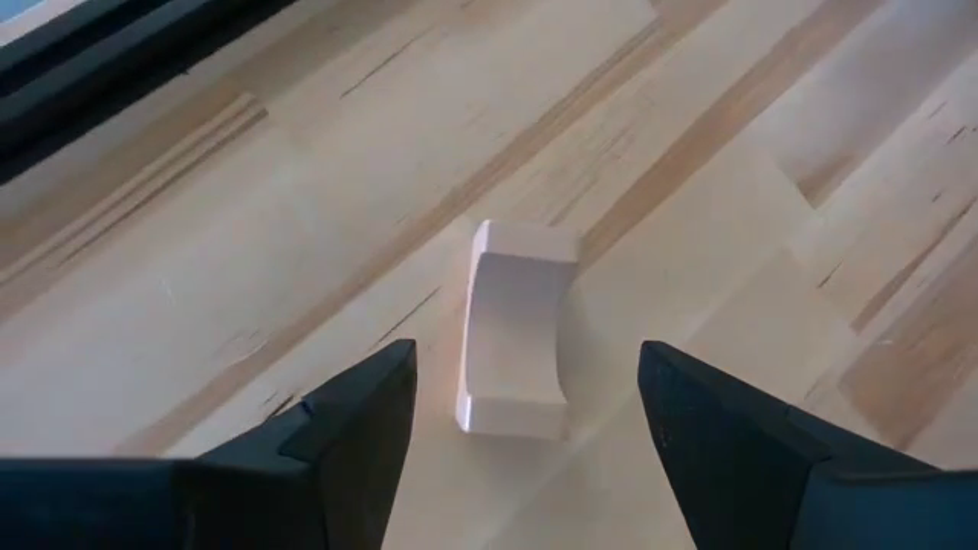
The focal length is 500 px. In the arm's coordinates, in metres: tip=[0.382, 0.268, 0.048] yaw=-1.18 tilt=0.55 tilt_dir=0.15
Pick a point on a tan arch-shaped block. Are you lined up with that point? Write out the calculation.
Tan arch-shaped block: pixel (517, 344)
Where the gripper would land: (502, 368)
Gap right in the image ≈ 0.007 m
Gap up in the image ≈ 0.008 m
Image right, in the arm's axes = (cos(yaw), sin(yaw)) = (cos(-1.18), sin(-1.18)) = (0.381, -0.925)
Image up, in the arm's axes = (-sin(yaw), cos(yaw)) = (0.925, 0.381)
Move = gap right × image right + gap up × image up = 0.007 × (0.381, -0.925) + 0.008 × (0.925, 0.381) = (0.010, -0.003) m
Goal = tip + move = (0.382, 0.268) + (0.010, -0.003) = (0.392, 0.265) m
Distance to move = √(0.010² + (-0.003)²) = 0.010 m
Lined up (within 0.02 m)? 0.010 < 0.02, so yes
